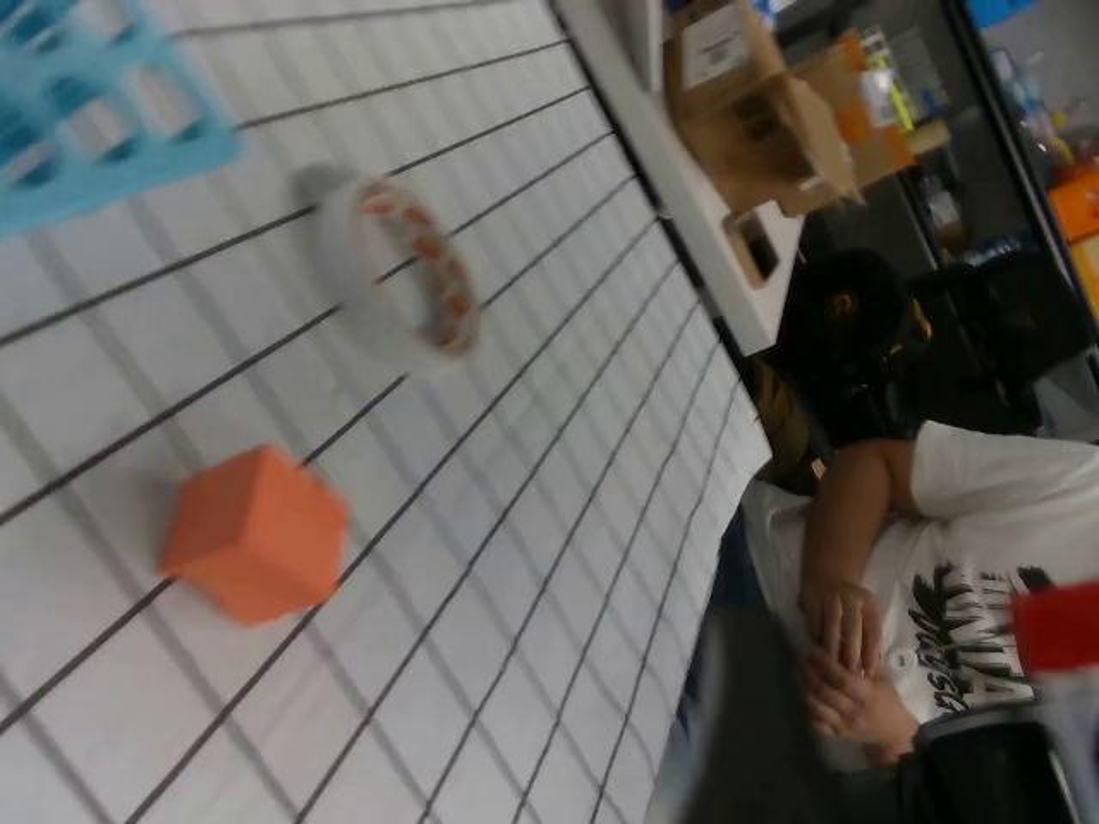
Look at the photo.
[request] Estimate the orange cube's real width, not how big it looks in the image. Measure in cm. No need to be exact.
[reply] 6 centimeters
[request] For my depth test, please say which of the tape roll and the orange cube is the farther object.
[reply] the tape roll
